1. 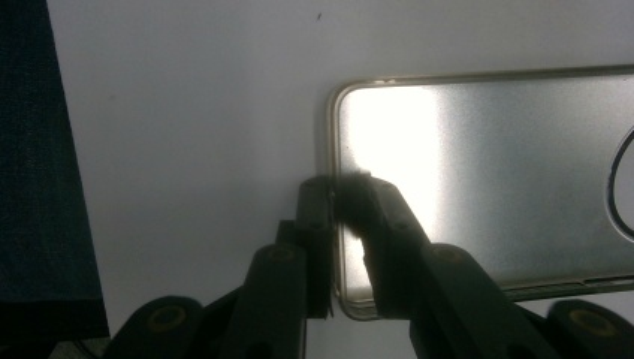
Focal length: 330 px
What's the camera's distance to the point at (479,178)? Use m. 0.117 meters.
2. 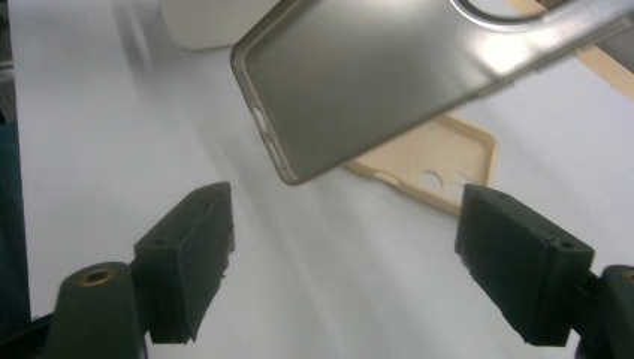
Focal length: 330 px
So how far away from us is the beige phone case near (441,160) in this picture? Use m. I'd say 0.246 meters.
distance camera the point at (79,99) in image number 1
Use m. About 0.096 meters.
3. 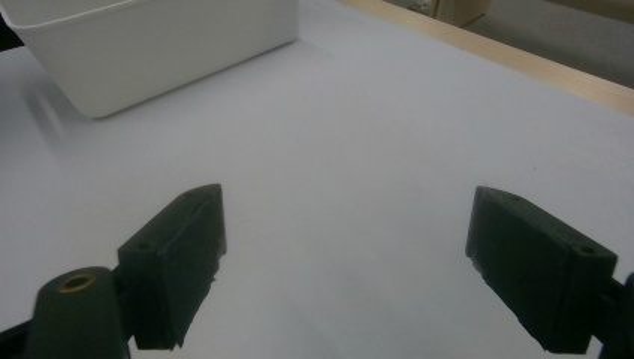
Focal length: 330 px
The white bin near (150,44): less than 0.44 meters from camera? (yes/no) yes
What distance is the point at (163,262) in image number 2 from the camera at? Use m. The point at (163,262) in image number 2 sits about 0.065 meters away.
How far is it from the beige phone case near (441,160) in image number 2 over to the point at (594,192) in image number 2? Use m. It comes to 0.123 meters.
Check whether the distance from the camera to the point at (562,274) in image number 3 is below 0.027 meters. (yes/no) no
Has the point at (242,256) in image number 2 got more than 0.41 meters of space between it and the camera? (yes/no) no
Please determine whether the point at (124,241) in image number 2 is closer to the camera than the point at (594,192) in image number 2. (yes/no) yes
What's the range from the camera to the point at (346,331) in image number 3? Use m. Looks like 0.186 meters.
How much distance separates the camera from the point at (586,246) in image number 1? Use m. Maybe 0.129 meters.
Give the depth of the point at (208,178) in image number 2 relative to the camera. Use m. I'd estimate 0.213 meters.
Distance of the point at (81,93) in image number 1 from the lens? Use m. Somewhere near 0.096 meters.
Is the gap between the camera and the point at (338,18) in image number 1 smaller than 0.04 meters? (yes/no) no
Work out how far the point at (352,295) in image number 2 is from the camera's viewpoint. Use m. Close to 0.186 meters.
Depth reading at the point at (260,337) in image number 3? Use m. I'd say 0.185 meters.
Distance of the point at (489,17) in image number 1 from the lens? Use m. Approximately 0.104 meters.
